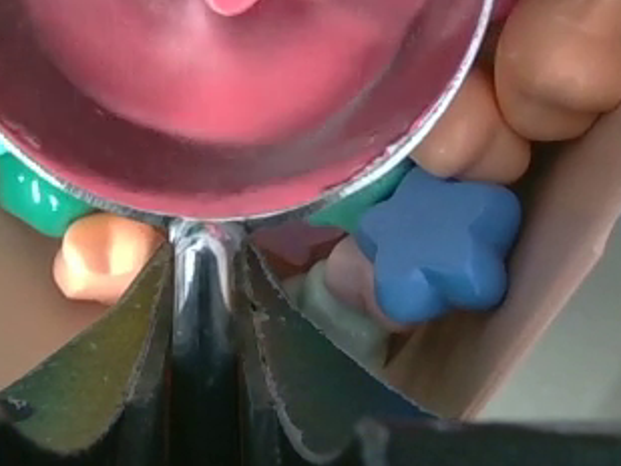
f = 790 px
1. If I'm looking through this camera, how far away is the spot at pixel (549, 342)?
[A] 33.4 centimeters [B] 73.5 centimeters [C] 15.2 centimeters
[C] 15.2 centimeters
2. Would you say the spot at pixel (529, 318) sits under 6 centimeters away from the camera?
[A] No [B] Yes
[A] No
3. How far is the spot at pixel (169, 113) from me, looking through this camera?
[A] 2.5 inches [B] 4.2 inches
[B] 4.2 inches
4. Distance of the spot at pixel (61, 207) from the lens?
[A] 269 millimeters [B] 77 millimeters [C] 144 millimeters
[C] 144 millimeters
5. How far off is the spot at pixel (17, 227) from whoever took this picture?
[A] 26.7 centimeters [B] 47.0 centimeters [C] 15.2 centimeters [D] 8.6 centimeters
[C] 15.2 centimeters
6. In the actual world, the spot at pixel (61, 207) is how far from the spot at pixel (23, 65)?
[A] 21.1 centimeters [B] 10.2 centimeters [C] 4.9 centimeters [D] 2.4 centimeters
[C] 4.9 centimeters
